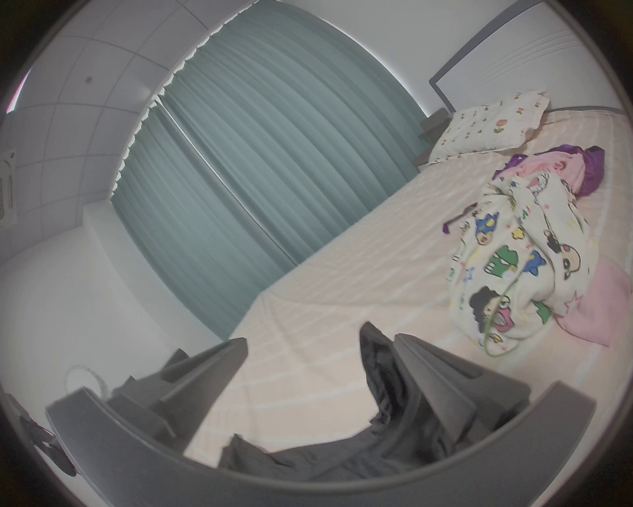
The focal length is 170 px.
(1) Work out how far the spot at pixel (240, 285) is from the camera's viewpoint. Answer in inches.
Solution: 67.7 inches
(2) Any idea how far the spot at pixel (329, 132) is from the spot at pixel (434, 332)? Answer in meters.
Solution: 1.424 meters
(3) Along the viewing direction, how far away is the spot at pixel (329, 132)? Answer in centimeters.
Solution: 115.6 centimeters
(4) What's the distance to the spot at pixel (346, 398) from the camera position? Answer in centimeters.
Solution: 21.3 centimeters
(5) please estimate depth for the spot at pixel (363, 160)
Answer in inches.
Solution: 47.9 inches
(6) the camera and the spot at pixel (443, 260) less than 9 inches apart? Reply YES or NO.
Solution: NO
